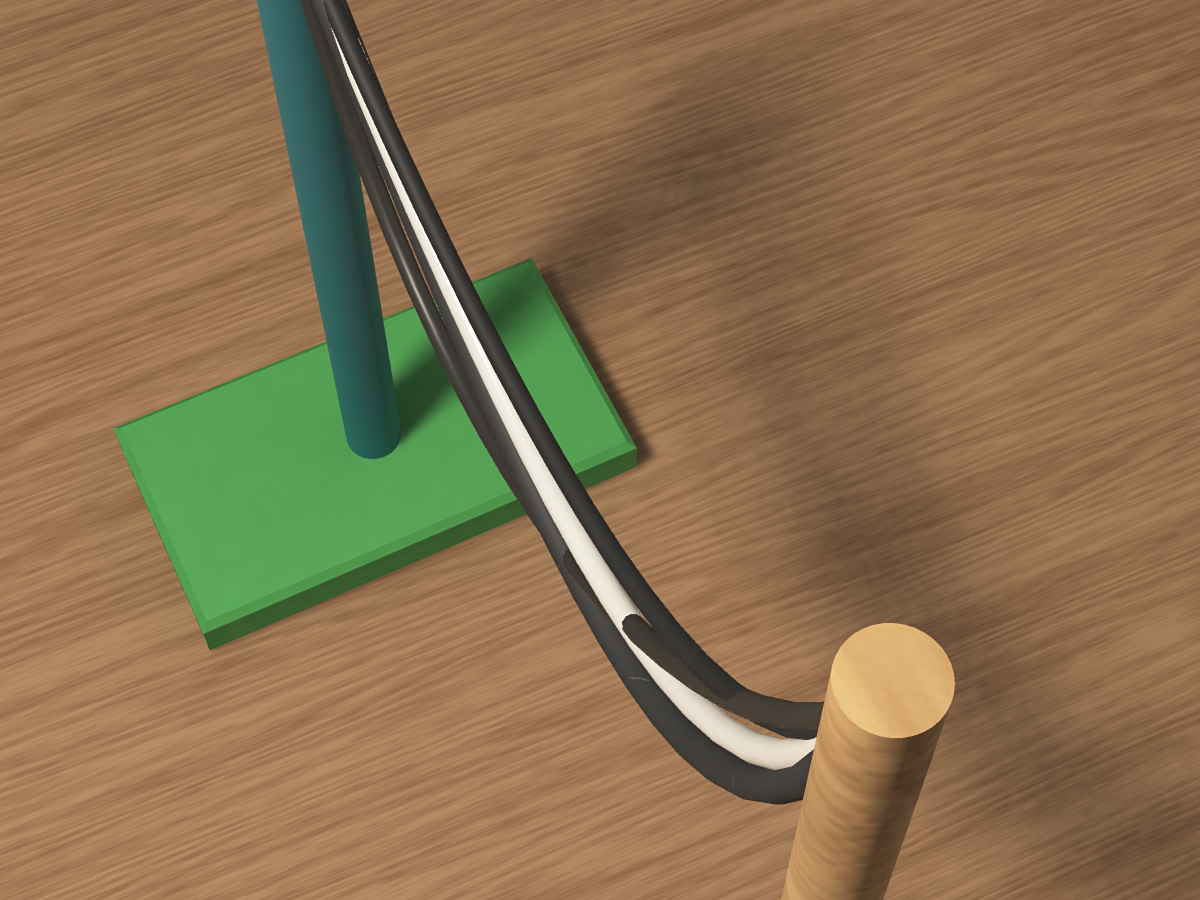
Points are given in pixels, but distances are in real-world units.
(1) Can you estimate how far the point at 379,454 is from the point at 237,487?
Solution: About 39 mm
(2) Can you measure the point at 325,371 to the point at 325,329?
Solution: About 67 mm
(3) From this vantage point, how far off is the point at 293,577?
Solution: About 626 mm
(4) From the point at 925,292, how far is the point at 481,269?
Solution: About 127 mm
(5) How far from the camera would you say the point at 379,454 is?
Solution: About 640 mm
(6) Estimate depth: the point at 237,487.
Solution: About 638 mm
(7) Seen from the camera, which is farther off, the point at 925,292 or the point at 325,329?
Solution: The point at 925,292
